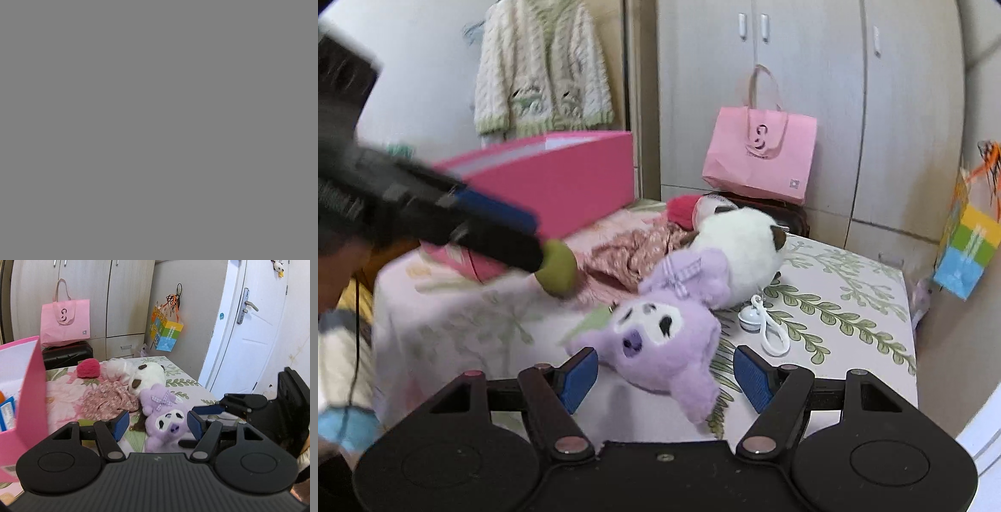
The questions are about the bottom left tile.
How far apart are the pink tote bag at (65,320) and the pink box at (32,386) in real space, point to point? Give it in m. A rough figure will do. Tell me briefly. Just about 0.71 m.
How far apart are the red fuzzy ball at (88,367) and the black case at (67,355) in real space, point to point? Give it in m. A rough figure will do. Tell me briefly. Just about 0.53 m.
How far apart are the spot at (155,353) and the crumpled pink floral cloth at (108,401) in real space, point to point? Give it in m. A rough figure will do. Tell me briefly. Just about 0.91 m.
How far apart are the spot at (199,302) and the spot at (138,328) in real space, point to point? Give it in m. A rough figure will do. Tell me briefly. Just about 0.61 m.
How far apart are the spot at (177,458) and the spot at (232,405) in real space, point to point? Give it in m. A rough figure will do. Tell me briefly. Just about 0.19 m.
How far apart are the spot at (178,370) and the spot at (120,394) in real space, point to point? Give it in m. A rough figure will do. Tell me briefly. Just about 0.24 m.
How far does the black case at (67,355) lie from the point of view of this shot? Give it in m. A rough figure will do. Answer in a sentence. The camera is 0.71 m from the black case at (67,355).
